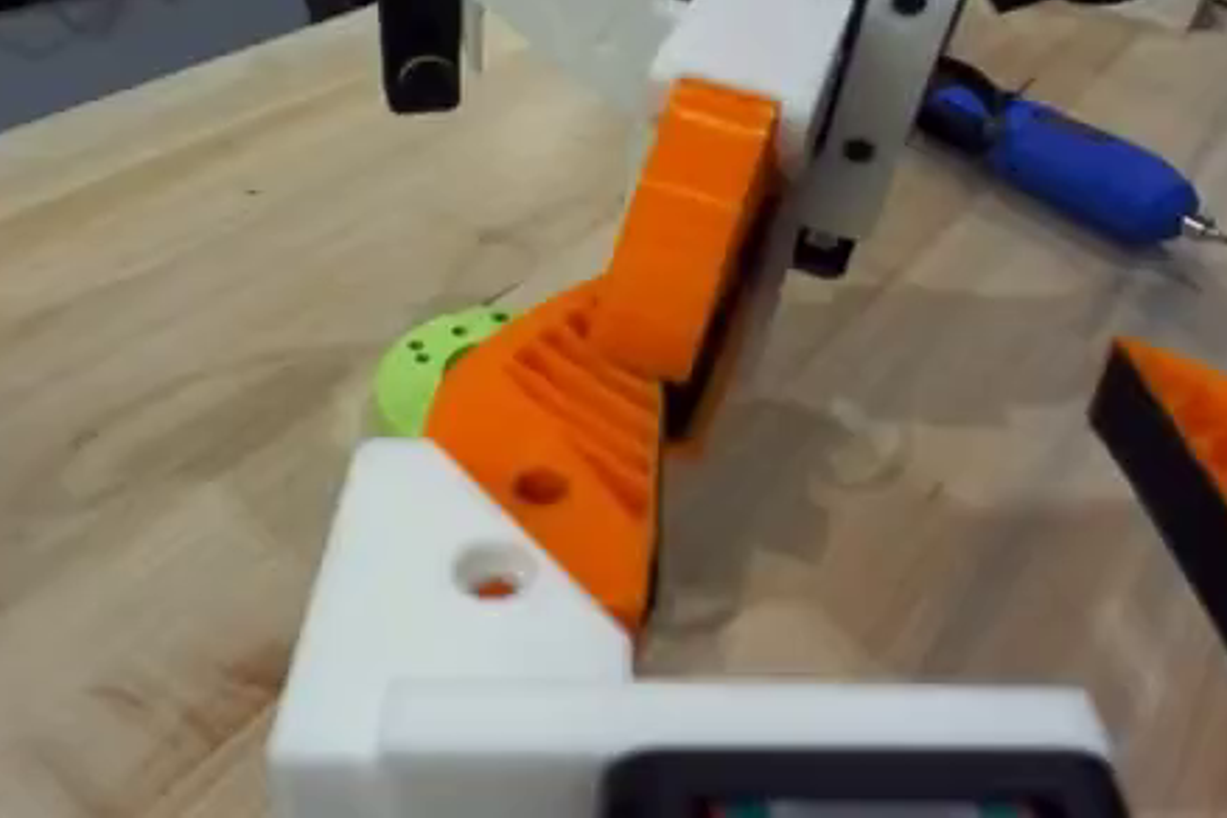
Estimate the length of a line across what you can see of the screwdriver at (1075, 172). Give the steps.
True span ≈ 4.4 cm
Endpoints: (1058, 208), (1097, 131)
Span in the image = √((1097 - 1058)² + (208 - 131)²) = 86 px
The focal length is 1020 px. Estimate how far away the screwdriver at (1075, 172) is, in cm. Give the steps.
Depth = focal length × true span / span in the image = 1020 × 4.4 / 86 = 52.2 cm
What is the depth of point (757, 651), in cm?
33.0
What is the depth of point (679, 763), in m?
0.088
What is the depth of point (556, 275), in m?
0.489
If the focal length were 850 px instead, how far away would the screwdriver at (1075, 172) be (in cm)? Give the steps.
Depth = focal length × true span / span in the image = 850 × 4.4 / 86 = 43.5 cm
